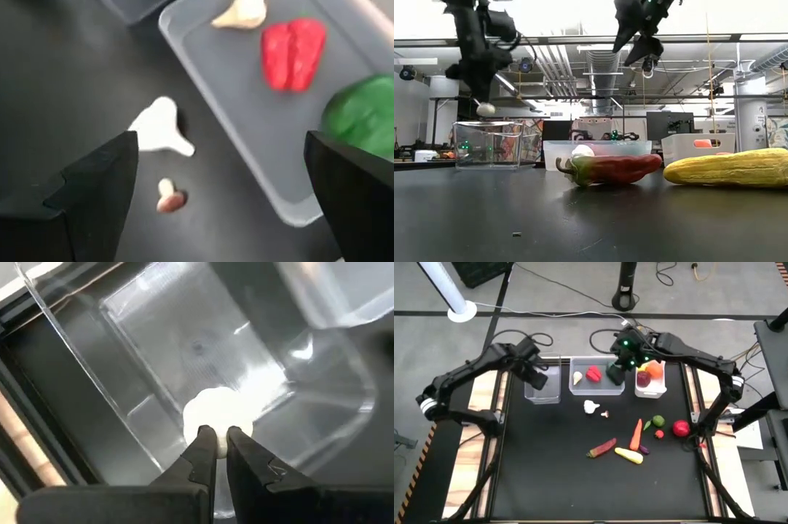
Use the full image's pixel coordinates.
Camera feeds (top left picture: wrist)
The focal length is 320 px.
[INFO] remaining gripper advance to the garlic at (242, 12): 278 mm.
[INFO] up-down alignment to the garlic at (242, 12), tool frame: Up: 19 mm.
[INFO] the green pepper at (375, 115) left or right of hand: Right.
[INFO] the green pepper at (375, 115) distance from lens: 278 mm.
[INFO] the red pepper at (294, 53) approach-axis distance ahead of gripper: 215 mm.
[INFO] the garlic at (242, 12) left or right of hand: Right.
